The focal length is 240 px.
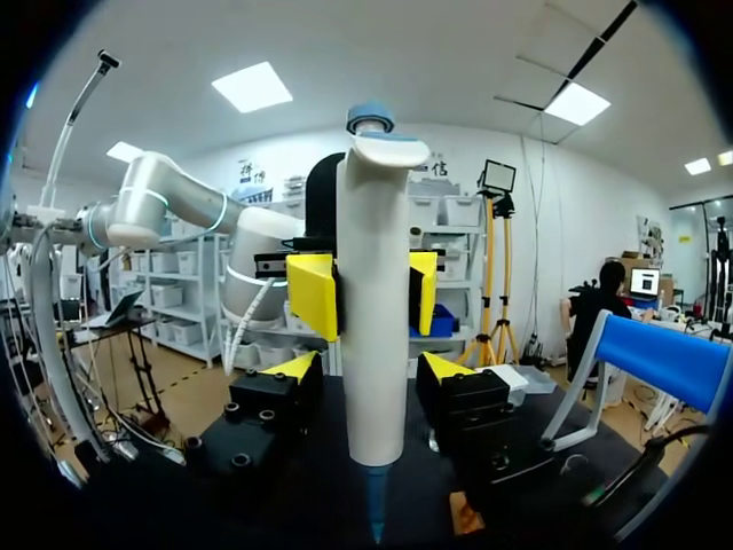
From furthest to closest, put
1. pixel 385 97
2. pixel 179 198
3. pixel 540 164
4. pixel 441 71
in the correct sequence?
pixel 540 164
pixel 385 97
pixel 441 71
pixel 179 198

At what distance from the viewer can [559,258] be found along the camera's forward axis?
2.149 meters

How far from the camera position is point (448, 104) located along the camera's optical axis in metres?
1.877

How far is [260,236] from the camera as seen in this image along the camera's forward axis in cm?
28.9

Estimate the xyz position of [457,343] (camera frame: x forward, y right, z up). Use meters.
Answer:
(2.116, 0.815, -0.711)

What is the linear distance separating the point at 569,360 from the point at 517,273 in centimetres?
122.2

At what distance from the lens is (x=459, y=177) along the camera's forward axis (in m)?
2.250

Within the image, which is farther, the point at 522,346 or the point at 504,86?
the point at 522,346

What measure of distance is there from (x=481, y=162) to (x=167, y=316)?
433.1 cm

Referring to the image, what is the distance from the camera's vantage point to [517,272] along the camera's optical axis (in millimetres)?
2204

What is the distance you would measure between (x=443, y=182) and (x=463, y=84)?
102.9 centimetres

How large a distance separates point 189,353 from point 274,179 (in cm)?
221.8

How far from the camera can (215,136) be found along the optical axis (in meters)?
2.210

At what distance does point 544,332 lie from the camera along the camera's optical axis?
7.091ft

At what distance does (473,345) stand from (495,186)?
1199 mm

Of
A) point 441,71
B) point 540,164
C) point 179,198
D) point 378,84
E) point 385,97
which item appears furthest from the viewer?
point 540,164

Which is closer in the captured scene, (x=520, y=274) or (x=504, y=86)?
(x=504, y=86)

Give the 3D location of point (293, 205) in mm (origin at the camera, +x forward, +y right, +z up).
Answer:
(1866, -637, 511)

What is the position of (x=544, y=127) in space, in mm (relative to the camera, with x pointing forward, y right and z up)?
(1861, 1959, 1589)

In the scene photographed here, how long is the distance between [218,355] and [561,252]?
4.142m

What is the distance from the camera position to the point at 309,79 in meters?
1.536

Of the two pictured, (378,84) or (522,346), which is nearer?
(378,84)

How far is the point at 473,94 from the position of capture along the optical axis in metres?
1.641
